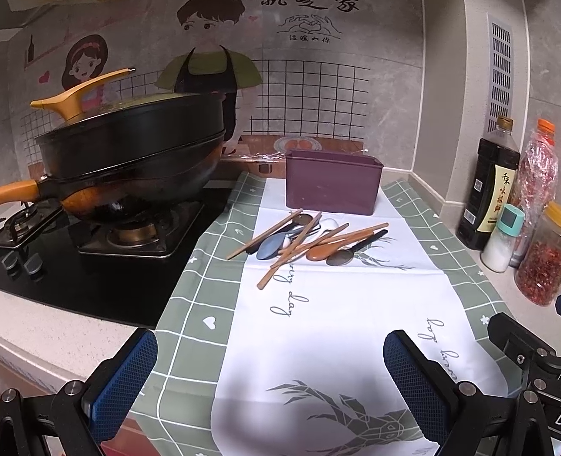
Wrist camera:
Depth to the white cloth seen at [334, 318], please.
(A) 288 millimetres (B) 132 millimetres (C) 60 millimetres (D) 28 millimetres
A
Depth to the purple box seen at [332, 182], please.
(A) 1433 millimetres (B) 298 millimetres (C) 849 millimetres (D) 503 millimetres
D
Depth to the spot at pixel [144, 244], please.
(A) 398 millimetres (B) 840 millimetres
A
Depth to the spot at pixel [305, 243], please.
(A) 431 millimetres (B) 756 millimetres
A
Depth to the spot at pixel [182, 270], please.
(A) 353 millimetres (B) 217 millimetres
A
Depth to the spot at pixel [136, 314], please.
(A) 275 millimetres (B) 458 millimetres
A
